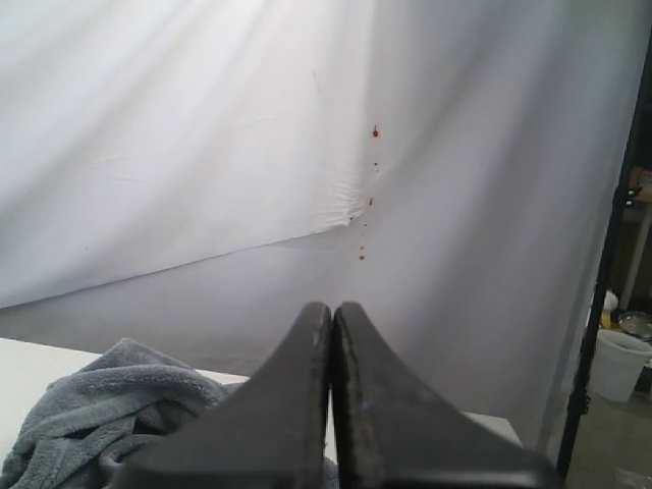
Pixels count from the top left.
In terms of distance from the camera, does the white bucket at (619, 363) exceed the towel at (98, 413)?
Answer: Yes
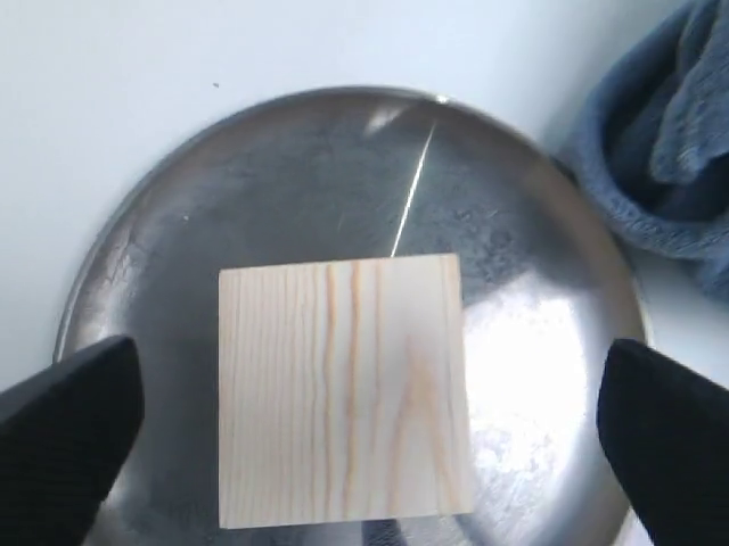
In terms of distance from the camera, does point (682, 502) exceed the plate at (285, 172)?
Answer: No
